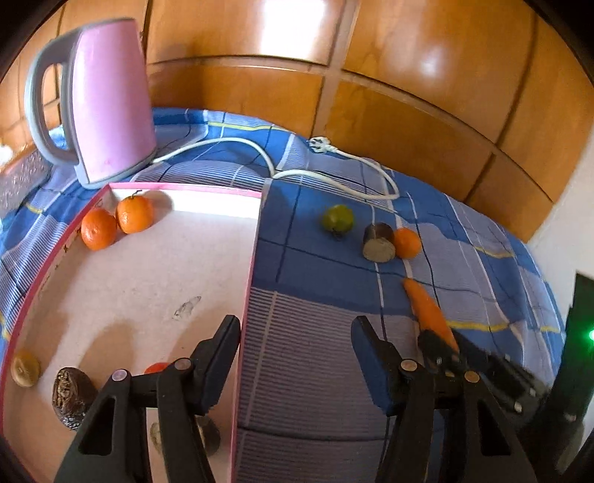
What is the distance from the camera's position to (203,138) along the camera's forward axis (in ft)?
1.15

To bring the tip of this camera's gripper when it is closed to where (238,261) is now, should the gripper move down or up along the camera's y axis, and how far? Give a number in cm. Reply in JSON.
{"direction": "up", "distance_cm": 3.3}

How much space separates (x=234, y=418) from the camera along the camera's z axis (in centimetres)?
9.2

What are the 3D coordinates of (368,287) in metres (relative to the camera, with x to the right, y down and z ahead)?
(0.068, 0.026, 0.204)

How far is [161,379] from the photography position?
0.06 metres

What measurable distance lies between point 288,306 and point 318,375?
0.191 ft

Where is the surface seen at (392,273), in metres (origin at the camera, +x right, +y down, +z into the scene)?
(0.102, 0.015, 0.223)

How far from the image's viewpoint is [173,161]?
27.3 cm

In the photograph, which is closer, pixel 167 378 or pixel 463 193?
pixel 167 378

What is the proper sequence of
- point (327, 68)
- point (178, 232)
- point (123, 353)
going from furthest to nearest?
1. point (327, 68)
2. point (178, 232)
3. point (123, 353)

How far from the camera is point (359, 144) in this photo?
386mm

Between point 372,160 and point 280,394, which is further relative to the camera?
point 372,160

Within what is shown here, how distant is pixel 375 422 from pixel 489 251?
0.38m

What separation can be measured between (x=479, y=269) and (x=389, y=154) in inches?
10.70

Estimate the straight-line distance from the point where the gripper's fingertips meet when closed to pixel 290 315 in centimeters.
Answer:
4.0

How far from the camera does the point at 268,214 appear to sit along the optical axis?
239 millimetres

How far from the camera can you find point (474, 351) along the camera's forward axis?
0.13 metres

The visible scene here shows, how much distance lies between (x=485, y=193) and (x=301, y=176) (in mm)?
476

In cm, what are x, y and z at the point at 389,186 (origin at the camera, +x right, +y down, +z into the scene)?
(15.3, -11.7, 33.7)

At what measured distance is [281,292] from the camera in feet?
0.60

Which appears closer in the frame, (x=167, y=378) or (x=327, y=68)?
(x=167, y=378)

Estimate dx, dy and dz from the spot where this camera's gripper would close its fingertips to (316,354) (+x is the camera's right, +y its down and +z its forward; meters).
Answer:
(0.015, 0.033, 0.021)

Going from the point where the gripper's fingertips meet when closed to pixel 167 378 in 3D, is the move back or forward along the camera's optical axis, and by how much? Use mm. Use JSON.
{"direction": "back", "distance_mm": 68}

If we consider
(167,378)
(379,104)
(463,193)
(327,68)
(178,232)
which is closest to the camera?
(167,378)

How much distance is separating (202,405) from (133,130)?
12.84 inches

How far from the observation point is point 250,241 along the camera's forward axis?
7.91 inches

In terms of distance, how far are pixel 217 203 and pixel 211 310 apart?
0.11 meters
